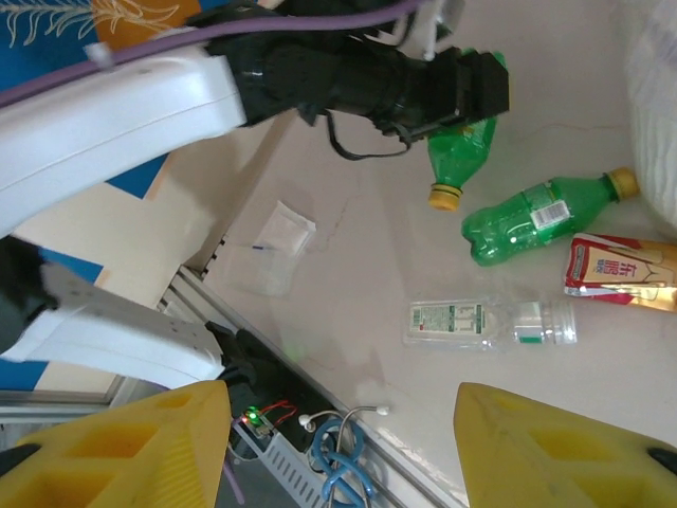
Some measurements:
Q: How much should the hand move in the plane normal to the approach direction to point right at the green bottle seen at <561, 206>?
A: 205 millimeters to the right, 62 millimeters down
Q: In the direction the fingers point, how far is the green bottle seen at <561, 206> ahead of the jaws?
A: Roughly 297 millimeters
